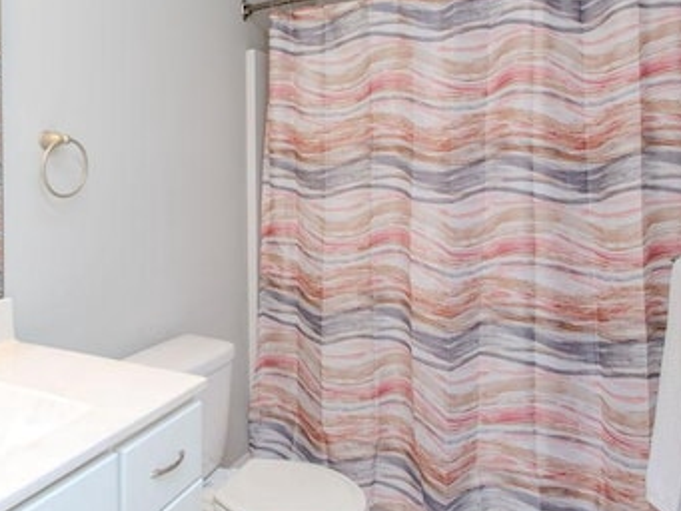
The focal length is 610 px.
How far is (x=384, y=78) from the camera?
2187mm

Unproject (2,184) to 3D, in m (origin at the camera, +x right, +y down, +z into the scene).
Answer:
(-0.80, -0.17, 1.33)

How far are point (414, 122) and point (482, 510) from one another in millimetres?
1341

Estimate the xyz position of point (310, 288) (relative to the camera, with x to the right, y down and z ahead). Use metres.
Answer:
(-0.13, 0.12, 2.40)

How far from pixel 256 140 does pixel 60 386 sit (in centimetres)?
151

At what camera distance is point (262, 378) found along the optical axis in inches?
98.7

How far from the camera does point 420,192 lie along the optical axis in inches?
86.3

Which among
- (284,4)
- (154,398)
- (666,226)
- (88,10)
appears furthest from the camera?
(284,4)

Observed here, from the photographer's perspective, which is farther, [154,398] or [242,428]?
[242,428]

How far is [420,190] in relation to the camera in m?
2.19

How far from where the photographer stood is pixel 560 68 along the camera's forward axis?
2034 mm

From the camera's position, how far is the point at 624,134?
1975 mm

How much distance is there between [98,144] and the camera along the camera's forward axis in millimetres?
1616

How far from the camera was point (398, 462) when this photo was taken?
238cm

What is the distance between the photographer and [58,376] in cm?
117

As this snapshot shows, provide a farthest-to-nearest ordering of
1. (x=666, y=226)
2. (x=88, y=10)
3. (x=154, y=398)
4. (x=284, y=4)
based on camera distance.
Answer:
(x=284, y=4)
(x=666, y=226)
(x=88, y=10)
(x=154, y=398)

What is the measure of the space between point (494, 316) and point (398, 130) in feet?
2.33

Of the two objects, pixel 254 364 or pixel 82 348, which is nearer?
pixel 82 348

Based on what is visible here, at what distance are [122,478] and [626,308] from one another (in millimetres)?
1615

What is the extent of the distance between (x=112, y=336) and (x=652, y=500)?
1.44 meters

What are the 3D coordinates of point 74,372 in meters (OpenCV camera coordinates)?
(-0.54, 0.24, 1.20)

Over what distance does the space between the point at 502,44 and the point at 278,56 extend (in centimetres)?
81
